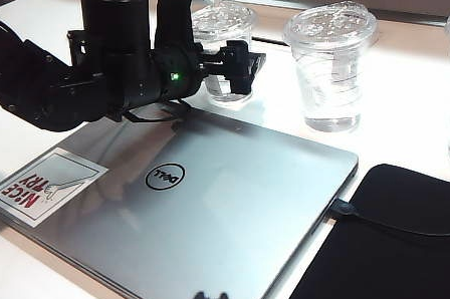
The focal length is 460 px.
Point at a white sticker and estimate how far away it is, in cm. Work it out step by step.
Position in the image: (31, 196)
Edges: (8, 212), (79, 157)
Size in the image = √((79 - 8)² + (212 - 157)²) = 90 px
True size ≈ 8.9 cm
Distance = focal length × true size / size in the image = 460 × 8.9 / 90 = 45.5 cm
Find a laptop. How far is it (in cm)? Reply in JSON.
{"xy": [172, 211], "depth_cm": 42.1}
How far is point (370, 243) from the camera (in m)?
0.379
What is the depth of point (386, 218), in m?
0.401
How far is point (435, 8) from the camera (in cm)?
69.2
